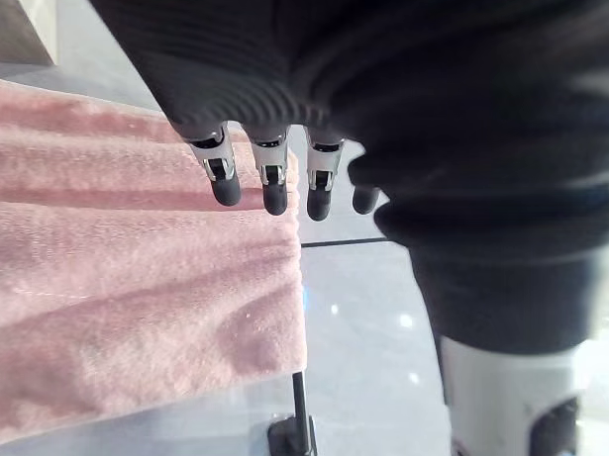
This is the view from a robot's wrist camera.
closest to lens, the point at x=287, y=108 or the point at x=191, y=192 ... point at x=287, y=108
z offset the point at x=59, y=164 from the point at x=328, y=146 (cm) ... 12.3
depth to the point at x=44, y=339 (cm) ... 23.7
camera-to-point at x=406, y=440 distance (cm) ... 39.7
the point at x=159, y=187 observed depth (cm) ... 28.5
